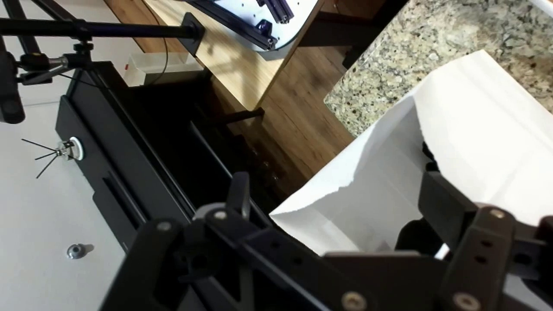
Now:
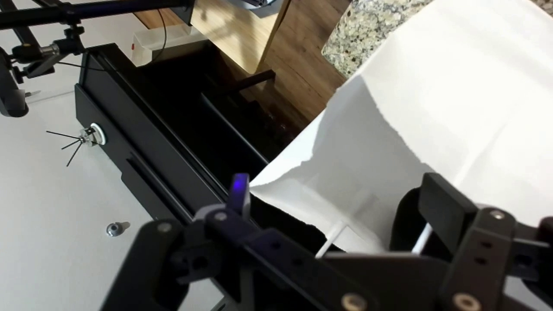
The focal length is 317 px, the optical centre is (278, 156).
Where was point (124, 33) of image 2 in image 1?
[119, 53]
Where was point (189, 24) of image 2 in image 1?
[194, 55]
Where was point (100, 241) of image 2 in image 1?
[59, 263]
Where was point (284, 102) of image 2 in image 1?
[270, 139]
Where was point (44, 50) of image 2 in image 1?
[52, 61]
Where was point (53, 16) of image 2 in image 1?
[64, 30]
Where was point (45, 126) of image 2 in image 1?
[20, 134]
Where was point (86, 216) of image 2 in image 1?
[47, 234]
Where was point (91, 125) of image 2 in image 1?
[71, 139]
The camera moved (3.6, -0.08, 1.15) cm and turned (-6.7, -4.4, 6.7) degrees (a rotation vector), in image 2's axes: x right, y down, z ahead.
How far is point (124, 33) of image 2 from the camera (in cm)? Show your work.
In image 1: (119, 53)
Lens distortion: small
Without the rotation = (119, 53) rotated by (6.7, 4.4, -6.7) degrees = (130, 33)
Shift in x = 130 - 124 = 6 px, too small to triangulate
Depth by eye: about 221.8 cm
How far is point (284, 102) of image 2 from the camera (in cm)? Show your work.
In image 1: (270, 139)
Lens distortion: small
Without the rotation = (270, 139) rotated by (6.7, 4.4, -6.7) degrees = (290, 101)
Shift in x = 290 - 284 = 6 px, too small to triangulate
Depth by eye: about 179.3 cm
